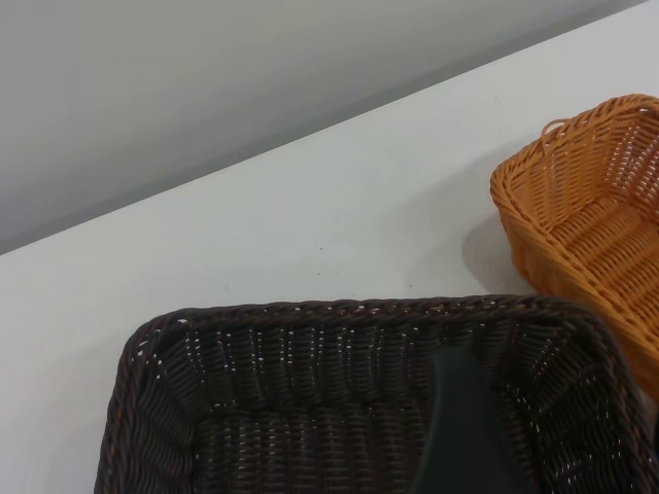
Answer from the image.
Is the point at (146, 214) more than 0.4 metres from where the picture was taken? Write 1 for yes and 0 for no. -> 1
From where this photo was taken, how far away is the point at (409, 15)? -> Looks like 63.2 centimetres.
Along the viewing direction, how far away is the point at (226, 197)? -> 60.2 centimetres or so.
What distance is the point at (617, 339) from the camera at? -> 42.4 centimetres from the camera.
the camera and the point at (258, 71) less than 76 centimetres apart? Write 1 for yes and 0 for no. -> 1
